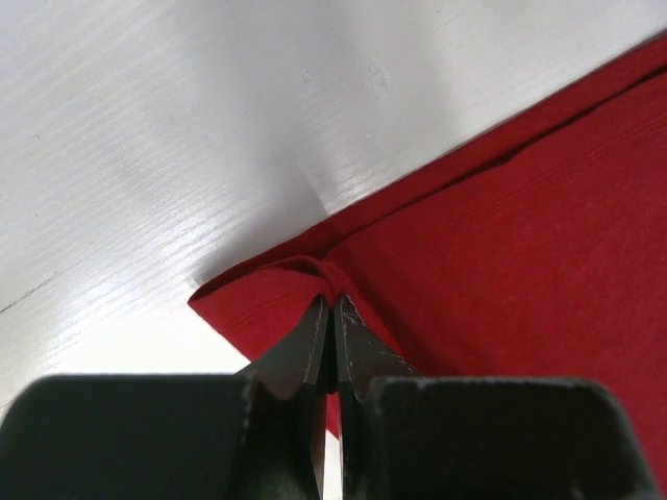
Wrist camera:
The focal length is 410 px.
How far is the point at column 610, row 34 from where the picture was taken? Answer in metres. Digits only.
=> 0.163
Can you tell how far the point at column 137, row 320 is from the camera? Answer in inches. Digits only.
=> 7.5
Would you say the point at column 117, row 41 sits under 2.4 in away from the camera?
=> no
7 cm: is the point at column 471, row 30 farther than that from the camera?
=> yes
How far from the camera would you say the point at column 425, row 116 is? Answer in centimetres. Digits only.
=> 16.8
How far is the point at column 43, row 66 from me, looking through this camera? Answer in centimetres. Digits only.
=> 14.2
